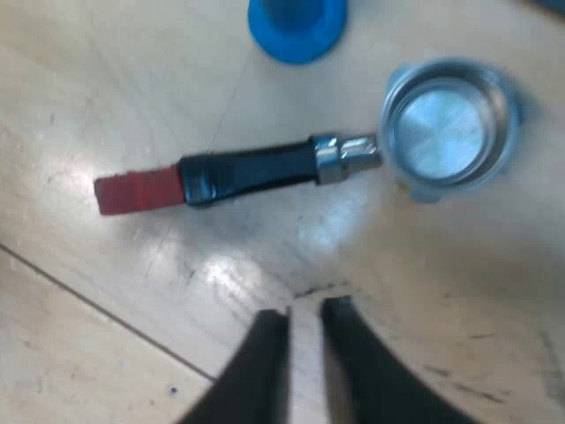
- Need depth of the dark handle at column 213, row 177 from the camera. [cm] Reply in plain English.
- I'd estimate 27.2 centimeters.
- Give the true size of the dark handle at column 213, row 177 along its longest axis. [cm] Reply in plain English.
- Roughly 6.8 centimeters at its longest.
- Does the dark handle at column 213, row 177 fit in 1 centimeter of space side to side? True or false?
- false
